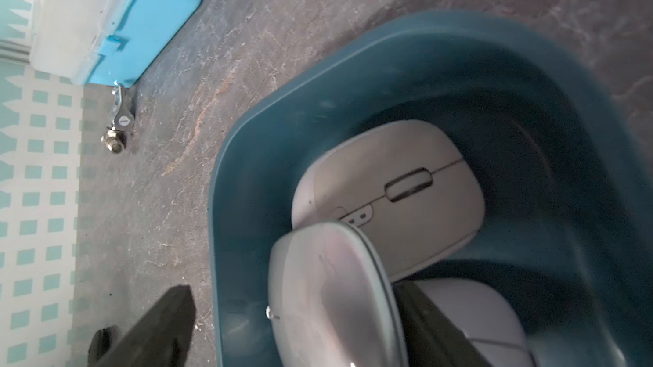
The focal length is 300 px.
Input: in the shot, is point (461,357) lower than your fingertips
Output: yes
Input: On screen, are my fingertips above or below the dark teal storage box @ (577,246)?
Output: below
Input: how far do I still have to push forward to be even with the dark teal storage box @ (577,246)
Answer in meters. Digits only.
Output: 0.017
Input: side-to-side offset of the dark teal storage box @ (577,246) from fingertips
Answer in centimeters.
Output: right: 10.2
